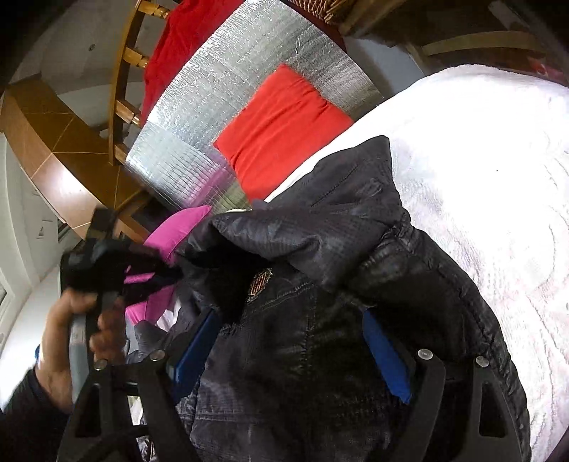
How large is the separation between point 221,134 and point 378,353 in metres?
0.862

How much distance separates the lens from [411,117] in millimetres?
235

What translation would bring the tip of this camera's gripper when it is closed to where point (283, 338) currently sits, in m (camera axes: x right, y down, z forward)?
(-0.004, 0.030, 0.024)

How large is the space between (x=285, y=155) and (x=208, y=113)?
0.418m

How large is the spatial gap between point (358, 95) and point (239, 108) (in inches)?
17.61

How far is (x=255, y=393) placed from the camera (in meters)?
0.125

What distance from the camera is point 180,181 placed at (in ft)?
2.899

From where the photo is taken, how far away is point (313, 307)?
0.153 metres

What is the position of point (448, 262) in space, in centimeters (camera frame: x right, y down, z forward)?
(9.3, 0.7, 10.0)

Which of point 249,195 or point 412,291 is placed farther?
point 249,195

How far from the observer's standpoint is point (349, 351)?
0.372 feet

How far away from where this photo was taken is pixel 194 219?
501 millimetres

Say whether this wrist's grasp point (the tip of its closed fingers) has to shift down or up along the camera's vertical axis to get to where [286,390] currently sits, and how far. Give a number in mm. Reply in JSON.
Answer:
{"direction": "down", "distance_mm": 52}

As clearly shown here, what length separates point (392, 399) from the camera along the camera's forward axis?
76 millimetres

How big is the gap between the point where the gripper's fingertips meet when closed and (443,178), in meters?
0.162

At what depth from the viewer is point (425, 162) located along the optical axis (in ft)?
0.551

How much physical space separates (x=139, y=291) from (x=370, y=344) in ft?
0.918

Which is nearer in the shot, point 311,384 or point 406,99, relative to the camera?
point 311,384

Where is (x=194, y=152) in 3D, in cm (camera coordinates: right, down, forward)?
(-39.0, -41.1, 79.8)

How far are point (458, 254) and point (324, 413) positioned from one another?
12.0 centimetres

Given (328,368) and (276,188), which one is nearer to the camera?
(328,368)

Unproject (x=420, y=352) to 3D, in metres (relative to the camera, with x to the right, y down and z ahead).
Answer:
(0.054, 0.041, 0.069)

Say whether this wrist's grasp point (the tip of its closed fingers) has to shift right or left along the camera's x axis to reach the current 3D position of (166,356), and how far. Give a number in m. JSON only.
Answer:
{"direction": "left", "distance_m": 0.050}

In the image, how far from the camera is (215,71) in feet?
1.899

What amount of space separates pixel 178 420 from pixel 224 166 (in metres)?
0.930

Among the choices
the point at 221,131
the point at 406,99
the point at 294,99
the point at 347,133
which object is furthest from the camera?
the point at 221,131

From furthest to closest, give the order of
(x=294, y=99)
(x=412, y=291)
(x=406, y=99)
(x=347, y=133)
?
1. (x=294, y=99)
2. (x=347, y=133)
3. (x=406, y=99)
4. (x=412, y=291)
